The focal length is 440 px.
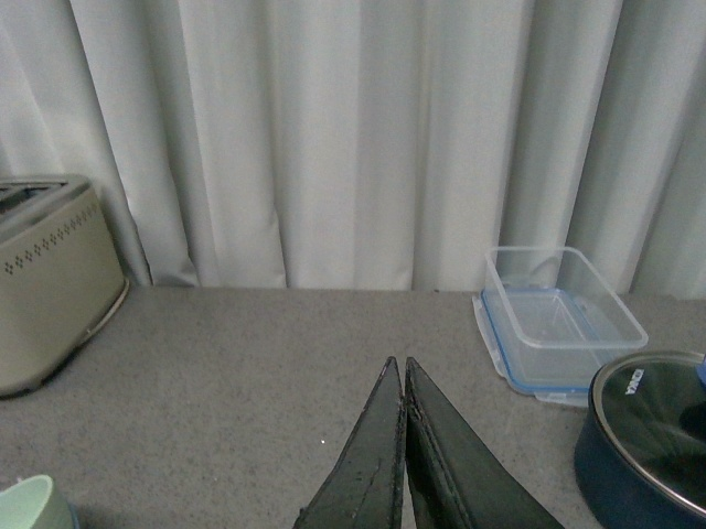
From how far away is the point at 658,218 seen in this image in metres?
0.61

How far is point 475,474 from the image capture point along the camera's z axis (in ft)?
0.22

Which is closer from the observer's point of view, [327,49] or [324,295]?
[327,49]

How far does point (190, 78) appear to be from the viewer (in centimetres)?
52.4

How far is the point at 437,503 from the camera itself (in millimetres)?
70

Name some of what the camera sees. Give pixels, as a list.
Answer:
- glass lid (651, 442)
- clear lidded box (556, 320)

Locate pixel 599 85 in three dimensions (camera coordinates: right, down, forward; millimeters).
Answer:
(289, -218, 512)

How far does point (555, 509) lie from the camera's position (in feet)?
1.19

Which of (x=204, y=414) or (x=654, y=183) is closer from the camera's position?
(x=204, y=414)

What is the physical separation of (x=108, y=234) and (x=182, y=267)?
4.34 inches

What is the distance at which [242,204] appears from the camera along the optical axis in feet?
1.99

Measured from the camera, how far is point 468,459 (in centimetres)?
6.9

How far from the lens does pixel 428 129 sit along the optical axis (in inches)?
22.18

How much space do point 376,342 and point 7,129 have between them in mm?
565

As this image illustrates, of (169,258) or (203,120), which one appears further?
(169,258)

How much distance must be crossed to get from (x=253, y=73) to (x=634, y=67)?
45.8 centimetres

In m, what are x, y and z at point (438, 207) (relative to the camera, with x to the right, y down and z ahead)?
(0.118, -0.087, 0.610)

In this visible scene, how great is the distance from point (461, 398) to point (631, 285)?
0.38 m
